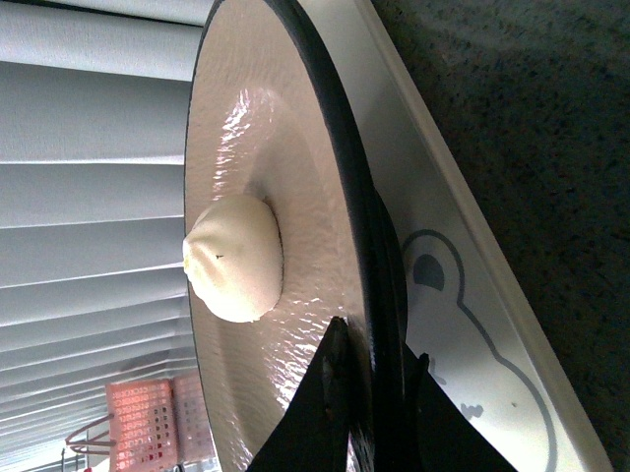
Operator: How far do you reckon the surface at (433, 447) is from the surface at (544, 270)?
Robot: 0.066 metres
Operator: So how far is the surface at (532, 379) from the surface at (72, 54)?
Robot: 0.312 metres
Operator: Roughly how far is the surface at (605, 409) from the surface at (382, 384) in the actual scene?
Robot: 0.065 metres
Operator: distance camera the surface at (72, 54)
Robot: 0.257 metres
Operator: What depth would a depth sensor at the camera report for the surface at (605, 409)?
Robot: 0.094 metres
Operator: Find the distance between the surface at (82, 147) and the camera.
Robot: 0.332 metres
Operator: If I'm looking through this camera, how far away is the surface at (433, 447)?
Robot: 0.061 metres
